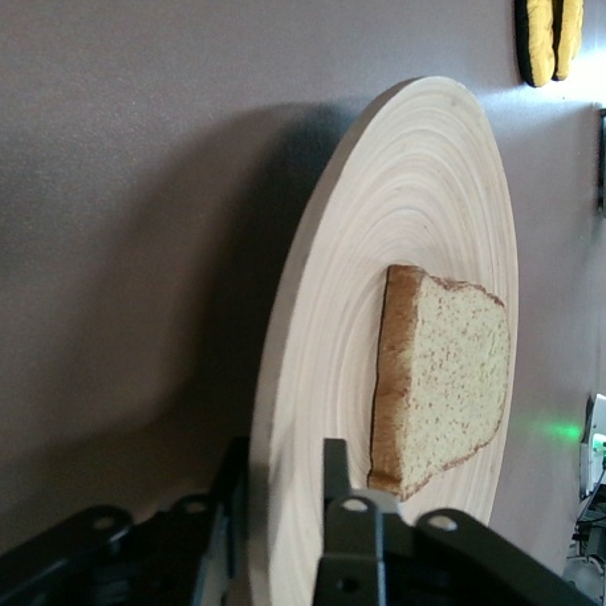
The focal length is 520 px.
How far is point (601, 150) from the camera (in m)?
1.036
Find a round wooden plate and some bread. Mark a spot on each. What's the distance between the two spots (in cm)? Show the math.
Round wooden plate: pixel (413, 188), depth ≈ 24.9 cm
Bread: pixel (444, 346), depth ≈ 28.2 cm
Difference in the image plane ≈ 8.3 cm
Depth difference = 28.2 - 24.9 = 3.3 cm
Total distance = √(difference in the image plane² + depth difference²) = √(8.3² + 3.3²) = 8.9 cm
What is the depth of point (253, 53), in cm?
20.4
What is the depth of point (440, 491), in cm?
31.0
